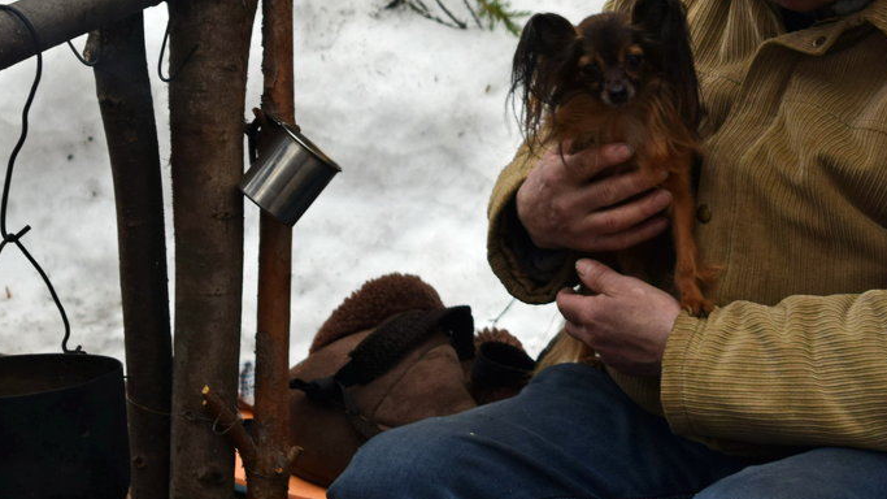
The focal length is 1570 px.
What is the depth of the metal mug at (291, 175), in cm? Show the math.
Endpoints: (247, 125), (324, 190)
True size ≈ 17.0 cm
Size in pixels = √((324 - 247)² + (190 - 125)²) = 101 px
Distance = focal length × true size / size in pixels = 1570 × 17.0 / 101 = 264.3 cm
